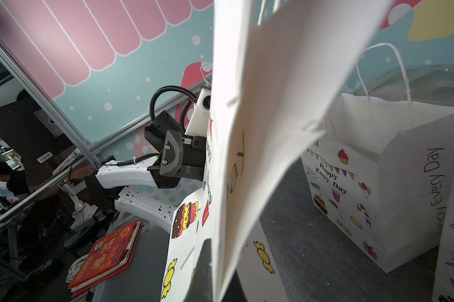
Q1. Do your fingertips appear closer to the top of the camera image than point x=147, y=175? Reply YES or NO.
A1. NO.

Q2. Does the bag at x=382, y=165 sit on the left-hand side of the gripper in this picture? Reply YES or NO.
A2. NO

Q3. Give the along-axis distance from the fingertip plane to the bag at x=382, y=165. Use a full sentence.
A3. For the fingertips to be even with the bag at x=382, y=165, the arm must advance 6.5 inches.

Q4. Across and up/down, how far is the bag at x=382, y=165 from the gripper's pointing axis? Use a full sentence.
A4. The alignment correction needed for the bag at x=382, y=165 in the end effector's frame is 9.7 inches right and 1.7 inches down.

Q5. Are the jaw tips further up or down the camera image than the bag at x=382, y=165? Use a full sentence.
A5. The jaw tips are further down in the camera image.

